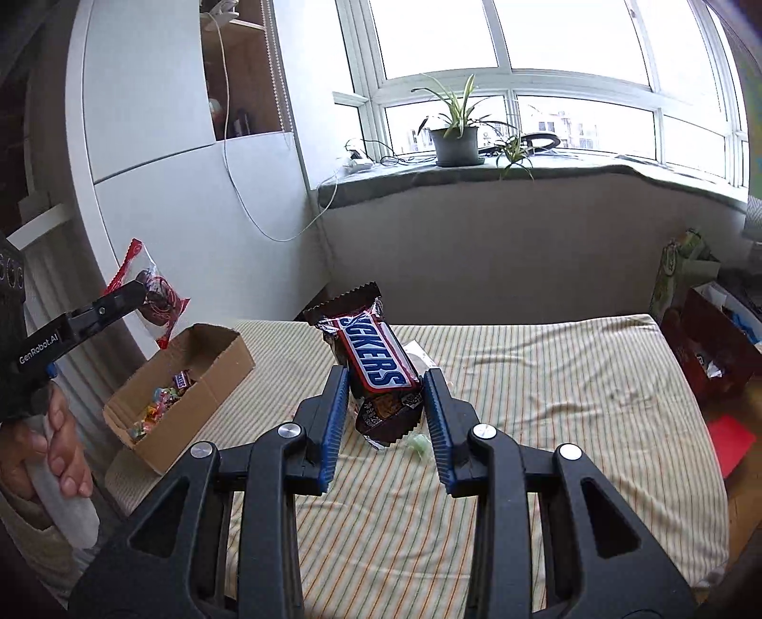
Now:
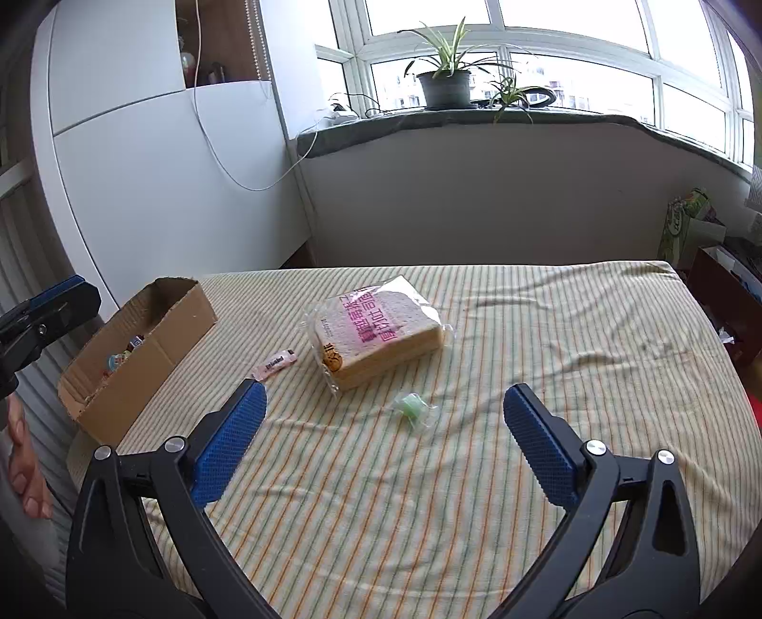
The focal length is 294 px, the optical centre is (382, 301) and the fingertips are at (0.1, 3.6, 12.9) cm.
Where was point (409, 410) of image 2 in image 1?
[418, 446]
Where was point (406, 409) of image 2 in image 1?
[416, 445]
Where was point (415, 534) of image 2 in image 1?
[420, 533]
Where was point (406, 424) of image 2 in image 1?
[415, 456]
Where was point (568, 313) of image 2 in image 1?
[549, 369]
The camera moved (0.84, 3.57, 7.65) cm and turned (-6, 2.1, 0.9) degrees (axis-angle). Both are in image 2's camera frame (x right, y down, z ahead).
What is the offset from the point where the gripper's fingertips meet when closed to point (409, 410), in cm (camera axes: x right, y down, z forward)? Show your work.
Match in image 1: (418, 446)
Lens distortion: small
With the camera's turn undone = (418, 446) rotated by (6, -2.1, -0.9) degrees = (408, 409)
Disparity in x = 408 - 409 = -1 px, too small to triangulate
Estimated depth: about 20.5 cm
Right of the camera: about 2.0 cm
Down from the camera: about 8.1 cm
From the fingertips = (right, down, depth) - fingertips = (2.0, 8.1, 20.5) - (0.1, 3.6, 12.9) = (1.9, 4.5, 7.6) cm
Would the fingertips close on that exact spot? no
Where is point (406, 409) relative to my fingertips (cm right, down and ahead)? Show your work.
Match in image 1: (416, 445)
Lens distortion: small
With the camera's turn undone = (416, 445) rotated by (6, -2.1, -0.9) degrees = (406, 408)
Disparity in y = 408 - 409 = -1 px, too small to triangulate
Estimated depth: about 20.6 cm
Right of the camera: about 1.8 cm
Down from the camera: about 8.0 cm
From the fingertips = (right, down, depth) - fingertips = (1.8, 8.0, 20.6) - (0.1, 3.6, 12.9) = (1.7, 4.4, 7.7) cm
Would the fingertips close on that exact spot? no
